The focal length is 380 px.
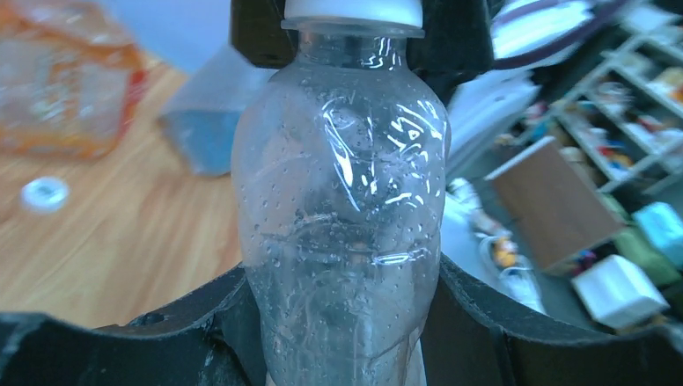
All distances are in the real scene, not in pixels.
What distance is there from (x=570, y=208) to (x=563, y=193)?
0.136 m

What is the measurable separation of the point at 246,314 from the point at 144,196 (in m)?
0.383

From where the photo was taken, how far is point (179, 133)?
1.587ft

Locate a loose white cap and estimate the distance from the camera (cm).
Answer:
[44,193], 36.0 cm

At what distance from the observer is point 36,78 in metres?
0.320

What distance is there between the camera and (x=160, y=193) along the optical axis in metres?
0.438

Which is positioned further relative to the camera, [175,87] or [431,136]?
[175,87]

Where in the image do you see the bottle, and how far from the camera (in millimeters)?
[342, 189], 83 millimeters

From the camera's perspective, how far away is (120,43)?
13.59 inches

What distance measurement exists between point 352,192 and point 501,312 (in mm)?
41

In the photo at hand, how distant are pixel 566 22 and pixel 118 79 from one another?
16.14 inches

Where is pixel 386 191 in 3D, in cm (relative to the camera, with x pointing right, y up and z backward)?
(1.0, 0.0, -8.4)

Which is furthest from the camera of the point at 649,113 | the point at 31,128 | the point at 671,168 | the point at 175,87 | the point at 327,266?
the point at 649,113

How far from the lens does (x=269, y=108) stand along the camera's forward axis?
0.088 meters

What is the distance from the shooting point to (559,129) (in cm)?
401.8

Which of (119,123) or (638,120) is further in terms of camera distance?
(638,120)

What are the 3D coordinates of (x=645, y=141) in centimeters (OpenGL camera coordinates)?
(279.4, 47.7, -338.7)

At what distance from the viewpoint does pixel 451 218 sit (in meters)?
0.827

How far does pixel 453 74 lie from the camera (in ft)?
0.380
